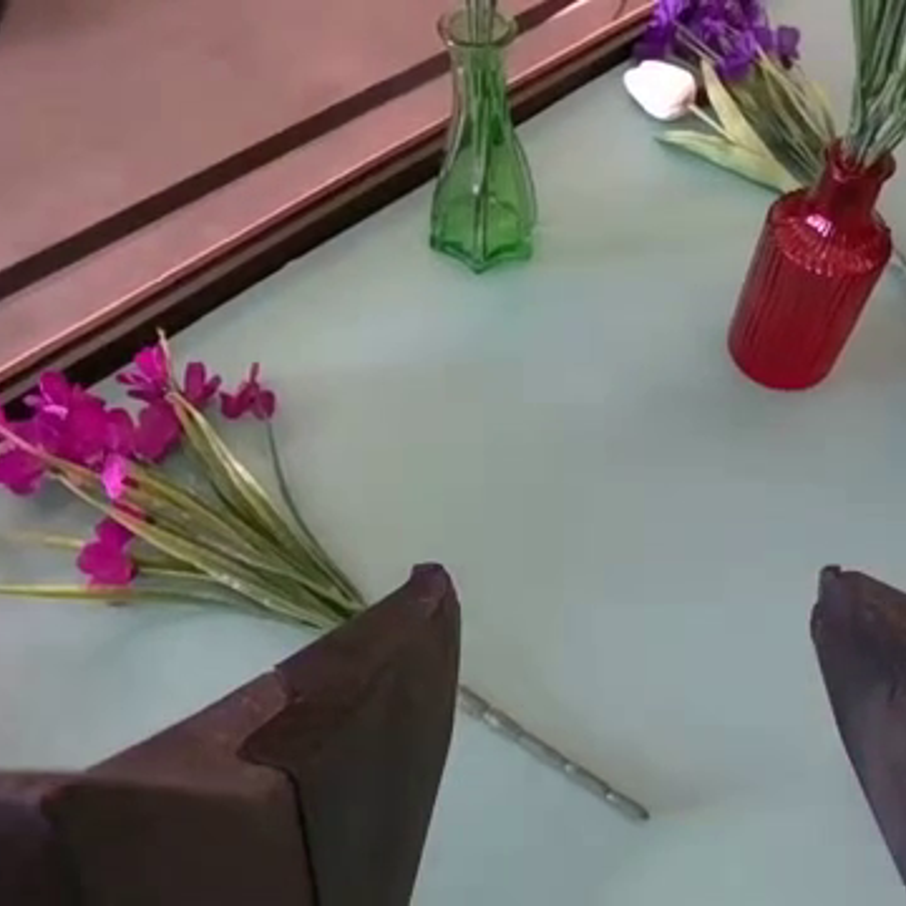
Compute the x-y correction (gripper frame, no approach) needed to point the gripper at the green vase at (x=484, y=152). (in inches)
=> left by 2.2 / up by 2.4
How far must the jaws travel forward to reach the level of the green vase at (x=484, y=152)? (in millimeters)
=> 350
